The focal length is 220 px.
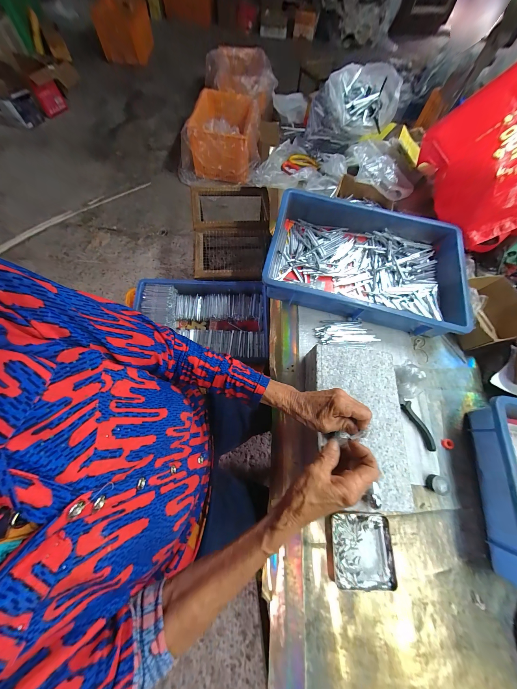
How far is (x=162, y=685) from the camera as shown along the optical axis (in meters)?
0.662

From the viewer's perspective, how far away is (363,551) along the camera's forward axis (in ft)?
1.184

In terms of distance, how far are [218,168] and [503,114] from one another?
1.573 metres

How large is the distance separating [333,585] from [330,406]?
29.5 centimetres

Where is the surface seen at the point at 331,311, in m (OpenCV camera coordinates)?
(0.165, -0.075, 0.506)

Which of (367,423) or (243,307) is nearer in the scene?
(367,423)

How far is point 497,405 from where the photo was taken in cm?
39.5

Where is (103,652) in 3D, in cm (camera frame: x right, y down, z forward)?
(-13.2, 26.2, 18.9)

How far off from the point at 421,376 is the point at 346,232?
0.409m

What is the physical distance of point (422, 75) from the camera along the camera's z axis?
123.8 centimetres

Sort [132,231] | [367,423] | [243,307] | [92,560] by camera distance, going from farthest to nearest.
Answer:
[132,231] → [243,307] → [367,423] → [92,560]

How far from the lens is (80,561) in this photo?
166mm

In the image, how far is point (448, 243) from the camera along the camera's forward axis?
0.550 metres

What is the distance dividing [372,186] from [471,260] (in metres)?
0.344

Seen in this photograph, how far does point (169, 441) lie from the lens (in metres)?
0.276

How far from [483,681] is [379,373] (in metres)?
0.456

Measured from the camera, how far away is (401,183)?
57.9cm

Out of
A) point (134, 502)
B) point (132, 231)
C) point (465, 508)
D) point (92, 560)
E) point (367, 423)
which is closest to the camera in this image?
point (92, 560)

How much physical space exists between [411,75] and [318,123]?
4.299ft

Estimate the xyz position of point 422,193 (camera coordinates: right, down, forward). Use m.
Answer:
(0.478, -0.439, 0.648)

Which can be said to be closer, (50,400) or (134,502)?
(50,400)

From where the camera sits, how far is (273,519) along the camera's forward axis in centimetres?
25.1

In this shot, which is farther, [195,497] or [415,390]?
[415,390]
